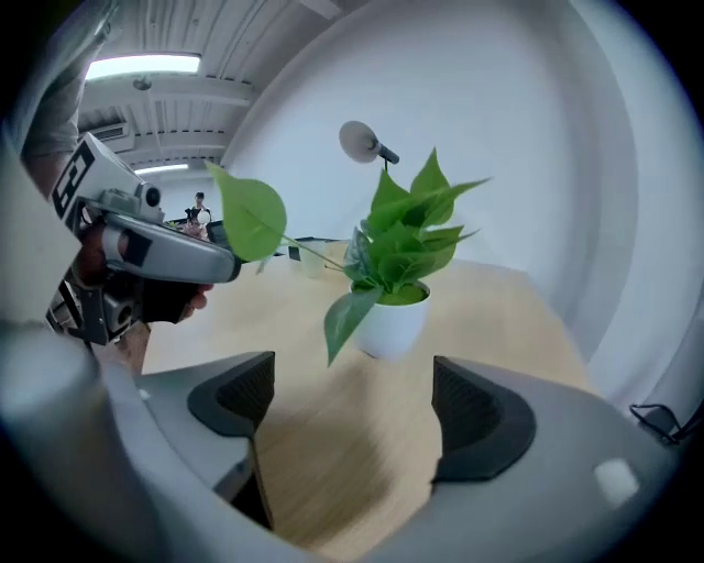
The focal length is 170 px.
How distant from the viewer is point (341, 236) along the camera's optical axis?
1.14 metres

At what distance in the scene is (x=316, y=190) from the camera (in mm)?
1183

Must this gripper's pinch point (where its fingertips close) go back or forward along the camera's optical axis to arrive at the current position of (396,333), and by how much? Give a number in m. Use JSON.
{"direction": "forward", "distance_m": 0.058}

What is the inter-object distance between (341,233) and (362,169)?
1.437ft

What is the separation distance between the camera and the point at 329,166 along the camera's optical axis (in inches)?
41.04

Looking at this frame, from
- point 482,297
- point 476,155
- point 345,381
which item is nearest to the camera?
point 345,381

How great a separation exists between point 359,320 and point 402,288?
0.07 metres

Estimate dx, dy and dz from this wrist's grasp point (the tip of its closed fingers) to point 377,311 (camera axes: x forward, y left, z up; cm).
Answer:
(5.0, -3.1, 2.0)

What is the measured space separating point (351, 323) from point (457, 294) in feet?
1.06

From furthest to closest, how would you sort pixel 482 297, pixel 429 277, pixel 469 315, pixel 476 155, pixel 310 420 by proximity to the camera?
1. pixel 476 155
2. pixel 429 277
3. pixel 482 297
4. pixel 469 315
5. pixel 310 420

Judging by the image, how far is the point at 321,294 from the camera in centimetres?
36.1

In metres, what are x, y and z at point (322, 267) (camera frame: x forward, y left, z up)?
(0.454, 0.083, 0.027)

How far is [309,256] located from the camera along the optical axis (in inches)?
17.00

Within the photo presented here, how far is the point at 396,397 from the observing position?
0.14 meters

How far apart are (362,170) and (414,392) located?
1064 mm

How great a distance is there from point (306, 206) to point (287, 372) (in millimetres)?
1381

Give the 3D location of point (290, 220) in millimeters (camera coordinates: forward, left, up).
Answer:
(1512, 600, 554)

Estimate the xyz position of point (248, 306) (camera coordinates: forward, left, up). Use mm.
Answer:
(308, 216, -59)

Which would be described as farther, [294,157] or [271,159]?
[271,159]

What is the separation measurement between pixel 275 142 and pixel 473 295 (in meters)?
2.13

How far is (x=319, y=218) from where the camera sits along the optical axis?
1.24 metres

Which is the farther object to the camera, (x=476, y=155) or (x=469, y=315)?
(x=476, y=155)

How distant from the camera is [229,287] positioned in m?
0.40

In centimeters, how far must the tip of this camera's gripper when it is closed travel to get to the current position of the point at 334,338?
1.4

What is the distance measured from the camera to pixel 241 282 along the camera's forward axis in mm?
435

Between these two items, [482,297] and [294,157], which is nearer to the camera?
[482,297]

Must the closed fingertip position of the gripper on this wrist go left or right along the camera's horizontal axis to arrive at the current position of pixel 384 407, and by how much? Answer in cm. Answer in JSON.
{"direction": "right", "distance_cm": 3.6}
